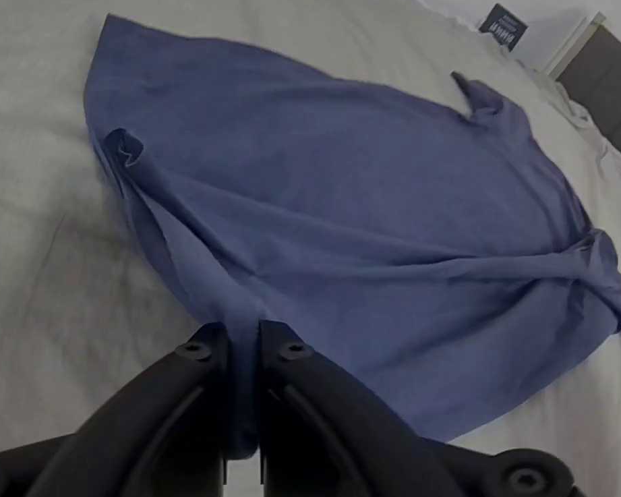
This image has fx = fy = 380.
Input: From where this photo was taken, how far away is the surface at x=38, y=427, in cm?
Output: 11.9 centimetres
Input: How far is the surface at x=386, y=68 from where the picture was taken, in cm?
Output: 42.0 centimetres
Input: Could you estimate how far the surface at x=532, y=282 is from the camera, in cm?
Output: 32.2 centimetres
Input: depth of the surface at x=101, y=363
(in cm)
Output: 14.5 centimetres
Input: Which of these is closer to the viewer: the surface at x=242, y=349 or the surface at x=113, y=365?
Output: the surface at x=242, y=349
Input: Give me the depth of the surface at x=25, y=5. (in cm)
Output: 19.2 centimetres
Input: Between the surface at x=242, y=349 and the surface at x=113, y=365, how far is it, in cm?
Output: 7.9 centimetres
